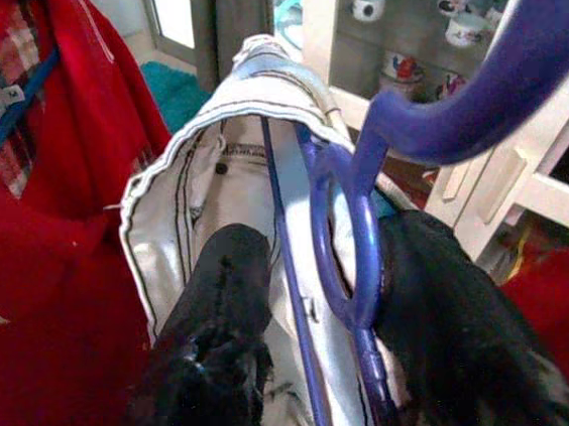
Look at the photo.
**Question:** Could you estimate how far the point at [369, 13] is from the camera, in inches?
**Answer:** About 24.1 inches.

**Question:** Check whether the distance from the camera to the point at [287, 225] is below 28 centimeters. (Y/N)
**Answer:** Y.

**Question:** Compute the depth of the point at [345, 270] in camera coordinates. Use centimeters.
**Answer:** About 9.0 centimeters.

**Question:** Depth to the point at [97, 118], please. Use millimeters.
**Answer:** About 318 millimeters.

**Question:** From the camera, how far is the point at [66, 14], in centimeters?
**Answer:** About 28.4 centimeters.

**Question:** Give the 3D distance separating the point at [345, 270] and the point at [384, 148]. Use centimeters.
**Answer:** About 3.5 centimeters.

